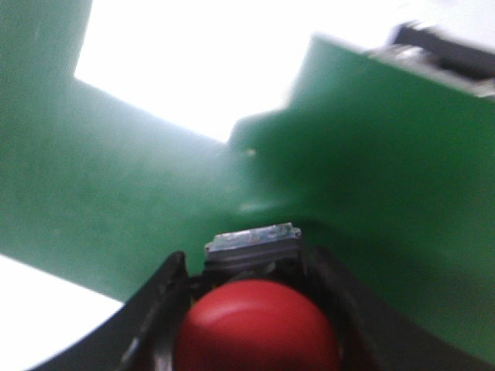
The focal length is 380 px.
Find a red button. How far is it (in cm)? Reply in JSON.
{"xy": [253, 325], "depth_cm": 8.9}
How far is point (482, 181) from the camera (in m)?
0.17
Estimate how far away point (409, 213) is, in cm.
17.4
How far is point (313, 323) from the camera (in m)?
0.09
